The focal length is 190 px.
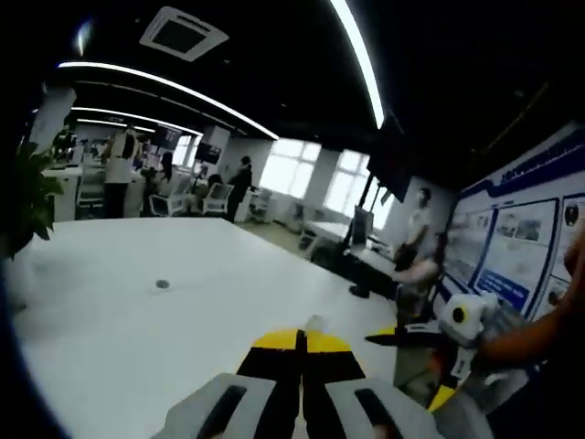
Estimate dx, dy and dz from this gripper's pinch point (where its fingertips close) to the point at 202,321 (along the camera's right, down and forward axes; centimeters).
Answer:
(-21.4, 13.3, 22.7)

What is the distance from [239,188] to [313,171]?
2.186 m

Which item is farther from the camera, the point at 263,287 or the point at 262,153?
the point at 262,153

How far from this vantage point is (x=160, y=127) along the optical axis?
2016 millimetres

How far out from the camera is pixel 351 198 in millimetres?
4364

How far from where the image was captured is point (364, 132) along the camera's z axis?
3408 mm

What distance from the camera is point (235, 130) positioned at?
5198 millimetres

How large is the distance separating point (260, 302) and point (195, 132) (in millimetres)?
6245

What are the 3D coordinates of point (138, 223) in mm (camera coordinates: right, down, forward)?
(-731, -59, 630)

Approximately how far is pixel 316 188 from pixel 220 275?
4.362m

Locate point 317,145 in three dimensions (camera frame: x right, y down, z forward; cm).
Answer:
(39.5, -237.4, 466.3)

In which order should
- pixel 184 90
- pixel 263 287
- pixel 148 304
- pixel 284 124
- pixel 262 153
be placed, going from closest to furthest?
pixel 148 304 < pixel 263 287 < pixel 184 90 < pixel 284 124 < pixel 262 153

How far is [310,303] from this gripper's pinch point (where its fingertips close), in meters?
0.498

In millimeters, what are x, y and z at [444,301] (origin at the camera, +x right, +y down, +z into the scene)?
(1947, 884, 2016)

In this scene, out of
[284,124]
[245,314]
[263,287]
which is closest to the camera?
[245,314]

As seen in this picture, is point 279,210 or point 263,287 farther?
point 279,210

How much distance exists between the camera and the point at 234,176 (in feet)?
10.245

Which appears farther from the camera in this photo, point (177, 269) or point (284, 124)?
point (284, 124)

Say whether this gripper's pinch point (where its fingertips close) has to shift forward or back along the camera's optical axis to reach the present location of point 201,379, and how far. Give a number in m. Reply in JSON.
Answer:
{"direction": "forward", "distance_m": 0.094}

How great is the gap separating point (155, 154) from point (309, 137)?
382.6cm

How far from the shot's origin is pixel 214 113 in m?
4.072

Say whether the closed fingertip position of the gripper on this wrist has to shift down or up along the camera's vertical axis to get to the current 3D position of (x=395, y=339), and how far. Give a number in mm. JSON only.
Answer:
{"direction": "down", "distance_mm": 111}

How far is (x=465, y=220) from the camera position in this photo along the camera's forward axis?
2327 mm

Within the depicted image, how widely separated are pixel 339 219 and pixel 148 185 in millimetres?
3917

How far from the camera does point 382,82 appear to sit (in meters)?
1.690

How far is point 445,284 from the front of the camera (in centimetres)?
224.0

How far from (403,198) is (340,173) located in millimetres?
3521
